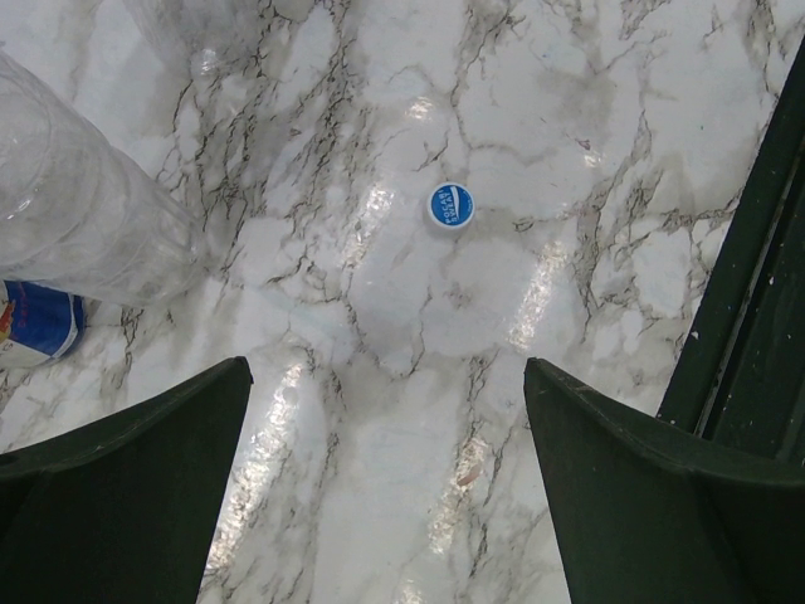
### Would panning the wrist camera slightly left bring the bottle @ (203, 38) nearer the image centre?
yes

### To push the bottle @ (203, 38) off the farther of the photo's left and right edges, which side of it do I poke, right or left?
left

